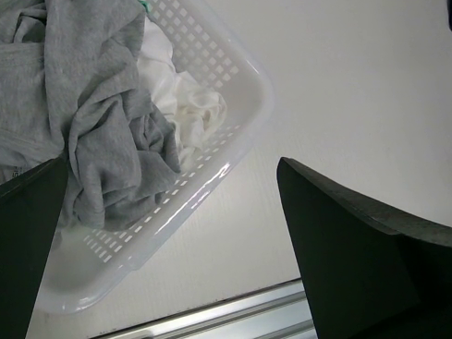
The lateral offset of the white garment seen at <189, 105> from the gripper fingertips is 15 mm to the right.
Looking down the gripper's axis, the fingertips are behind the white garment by 149 mm.
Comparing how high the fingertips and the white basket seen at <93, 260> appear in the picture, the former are higher.
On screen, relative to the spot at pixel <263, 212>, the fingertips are higher.
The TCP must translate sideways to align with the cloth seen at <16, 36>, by 103 mm to the left.
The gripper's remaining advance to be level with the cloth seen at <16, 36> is 113 mm.
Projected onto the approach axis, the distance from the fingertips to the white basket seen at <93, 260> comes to 8 mm.
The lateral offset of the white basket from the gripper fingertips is 58 mm to the left.
